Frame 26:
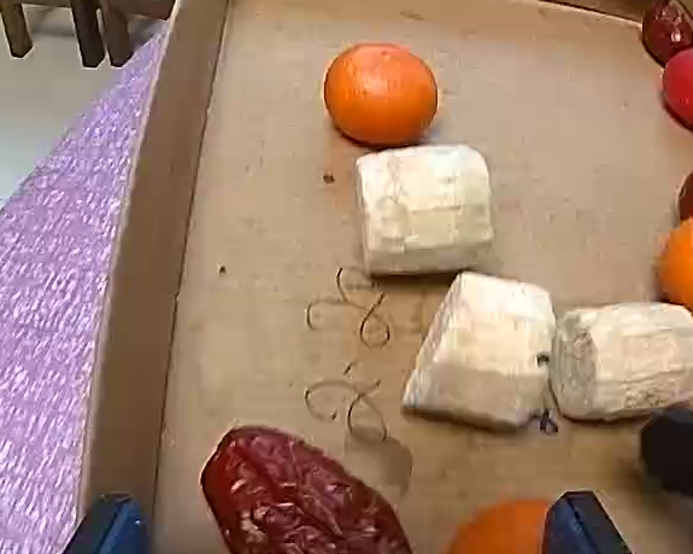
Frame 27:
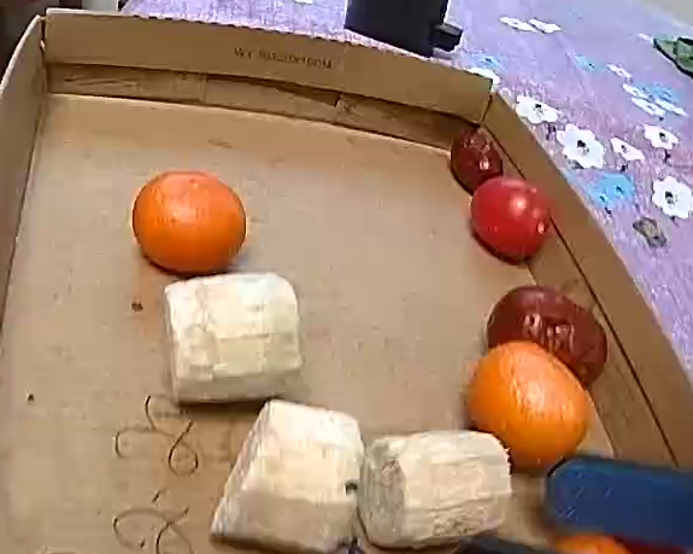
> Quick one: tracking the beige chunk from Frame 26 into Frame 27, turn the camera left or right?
left
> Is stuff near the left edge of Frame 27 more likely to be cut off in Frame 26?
no
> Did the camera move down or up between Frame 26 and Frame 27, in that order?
up
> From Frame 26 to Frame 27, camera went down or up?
up
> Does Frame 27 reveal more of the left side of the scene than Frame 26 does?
no
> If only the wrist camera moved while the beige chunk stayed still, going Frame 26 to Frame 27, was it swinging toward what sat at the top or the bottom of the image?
the top
